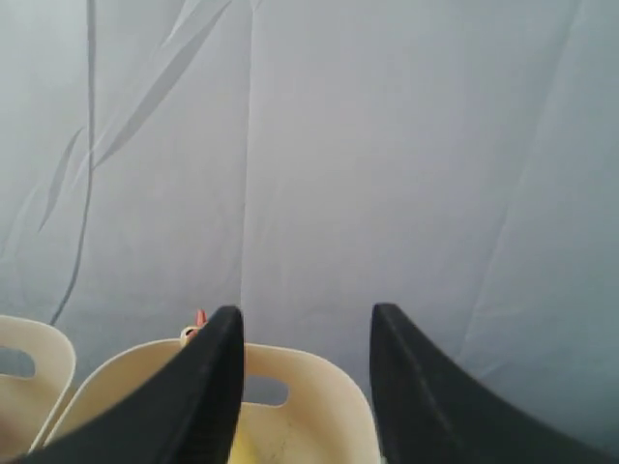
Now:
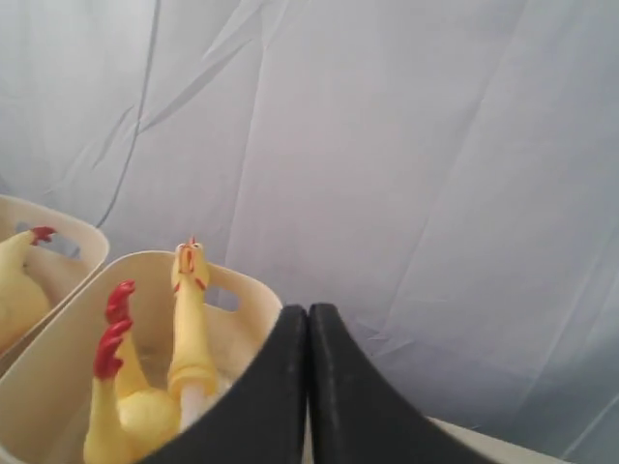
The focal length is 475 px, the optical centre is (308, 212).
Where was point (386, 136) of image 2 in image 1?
[442, 104]
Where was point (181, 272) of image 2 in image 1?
hidden
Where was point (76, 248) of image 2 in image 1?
[31, 361]
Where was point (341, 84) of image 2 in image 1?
[370, 42]
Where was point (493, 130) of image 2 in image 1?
[594, 65]
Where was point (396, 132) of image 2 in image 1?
[455, 96]
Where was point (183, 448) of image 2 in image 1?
on the gripper
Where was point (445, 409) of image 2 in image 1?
hidden
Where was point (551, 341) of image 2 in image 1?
out of view
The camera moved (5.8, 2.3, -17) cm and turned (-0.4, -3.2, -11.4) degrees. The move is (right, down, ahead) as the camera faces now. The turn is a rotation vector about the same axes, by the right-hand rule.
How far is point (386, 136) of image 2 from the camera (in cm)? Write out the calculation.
In image 1: (442, 104)
Lens distortion: small
With the camera's turn undone = (442, 104) rotated by (0.4, 3.2, 11.4) degrees = (491, 130)
Parallax in x = 491 − 386 = 105 px
Pixels from centre = 491 − 308 = 183 px
Depth = (focal length × move right − pixels from centre × move ahead) / parallax = (475 × 5.8 − 183 × (-17)) / 105 = (2755 − (-3111)) / 105 = 5866 / 105 = 55.9 cm
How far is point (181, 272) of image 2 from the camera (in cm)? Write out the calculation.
In image 1: hidden, so can't triangulate
Depth ≈ 44.3 cm
